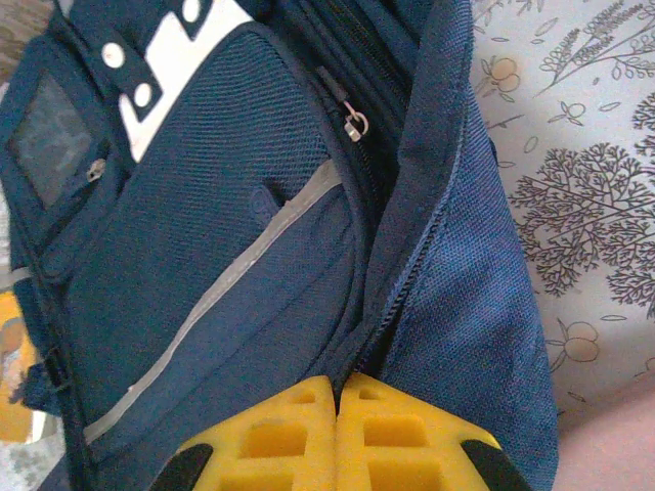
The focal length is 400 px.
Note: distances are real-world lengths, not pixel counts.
point-to-point distance the spot at (293, 220)–the spot at (441, 326) = 7.3cm
point-to-point distance the spot at (623, 342)–the spot at (499, 325) = 6.8cm
point-to-point distance the spot at (281, 260)–the spot at (255, 135) = 5.7cm
extra camera distance the spot at (623, 342) compared to the spot at (441, 326) = 3.6cm
